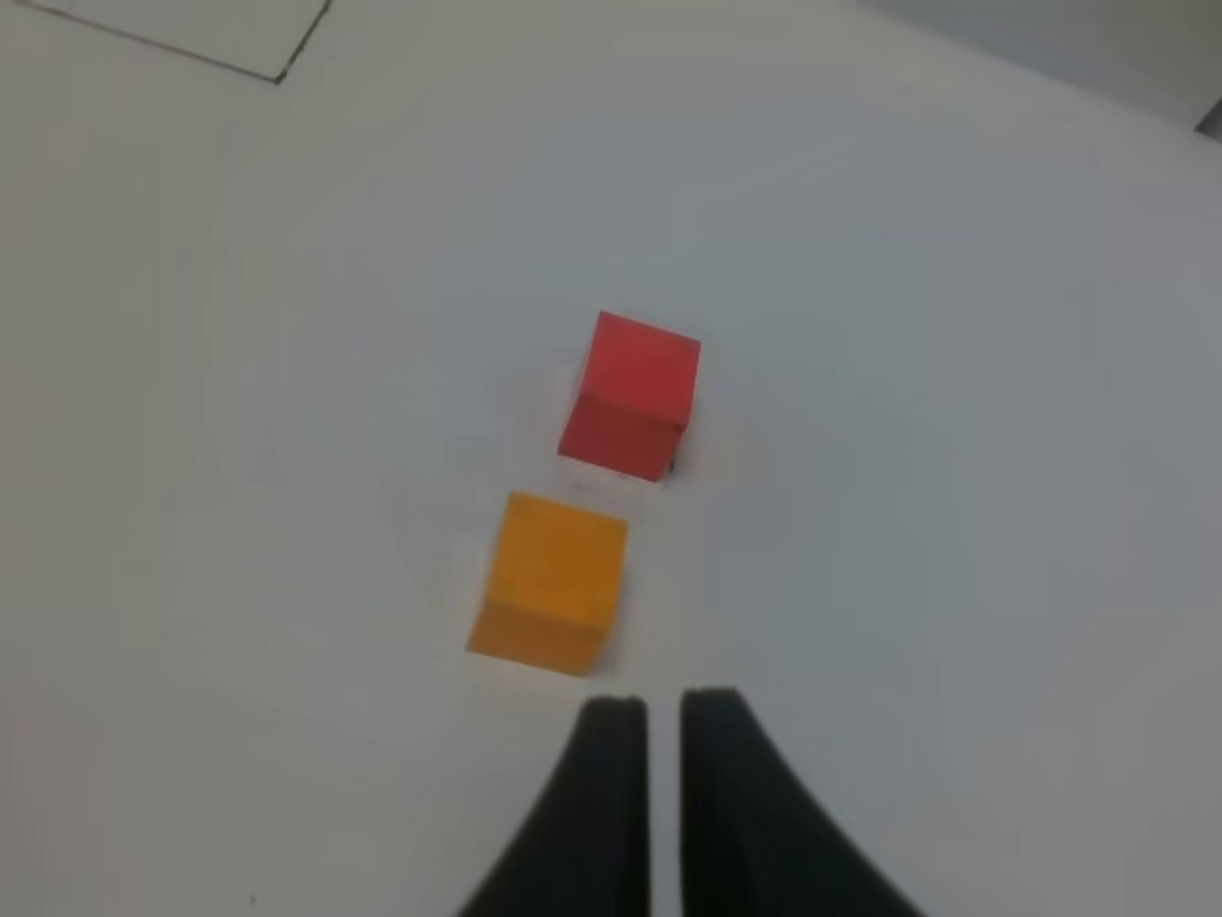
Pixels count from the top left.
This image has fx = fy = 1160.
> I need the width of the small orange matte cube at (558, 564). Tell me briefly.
I'd say 4 cm.
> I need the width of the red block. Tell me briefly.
Looks like 4 cm.
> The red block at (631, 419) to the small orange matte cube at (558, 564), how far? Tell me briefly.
~7 cm
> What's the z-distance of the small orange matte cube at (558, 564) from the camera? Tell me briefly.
About 36 cm.
